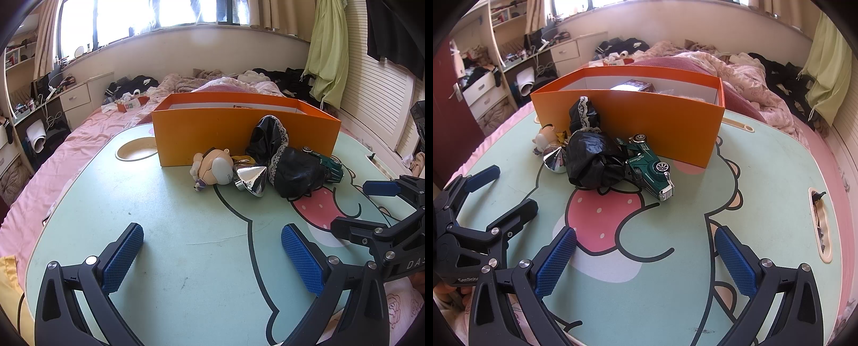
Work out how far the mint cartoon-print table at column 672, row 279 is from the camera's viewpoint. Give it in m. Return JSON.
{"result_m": 0.094}
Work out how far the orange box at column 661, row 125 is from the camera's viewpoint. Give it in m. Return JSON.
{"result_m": 0.140}
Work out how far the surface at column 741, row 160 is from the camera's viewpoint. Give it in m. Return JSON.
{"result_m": 0.170}
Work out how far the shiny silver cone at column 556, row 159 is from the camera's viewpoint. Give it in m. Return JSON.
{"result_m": 0.143}
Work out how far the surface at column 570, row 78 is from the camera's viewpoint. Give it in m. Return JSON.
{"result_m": 0.220}
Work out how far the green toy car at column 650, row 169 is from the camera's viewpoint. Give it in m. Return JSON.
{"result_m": 0.121}
